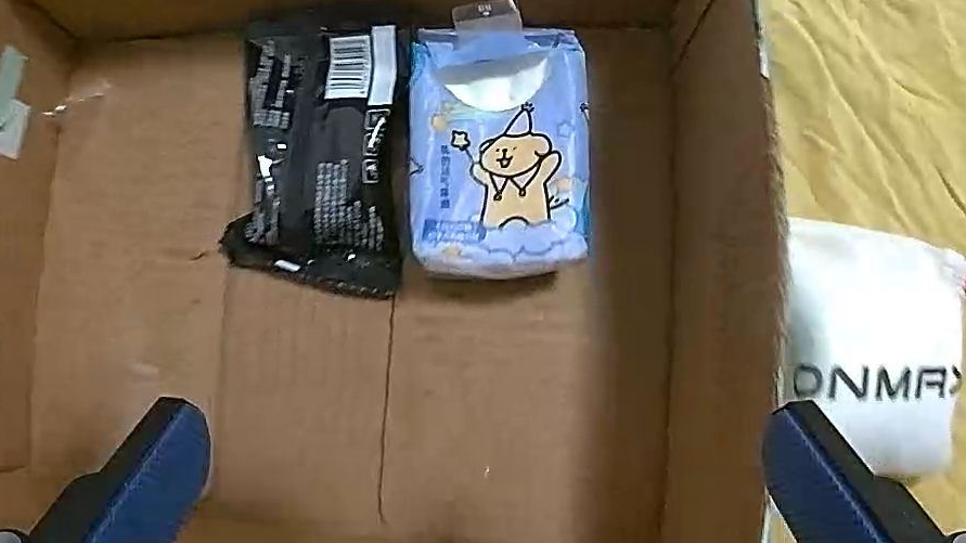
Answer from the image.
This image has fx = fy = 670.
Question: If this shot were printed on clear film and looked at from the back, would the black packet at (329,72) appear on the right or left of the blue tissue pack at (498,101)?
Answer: Right.

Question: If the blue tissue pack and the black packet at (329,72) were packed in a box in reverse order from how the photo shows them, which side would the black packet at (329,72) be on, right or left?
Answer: Right.

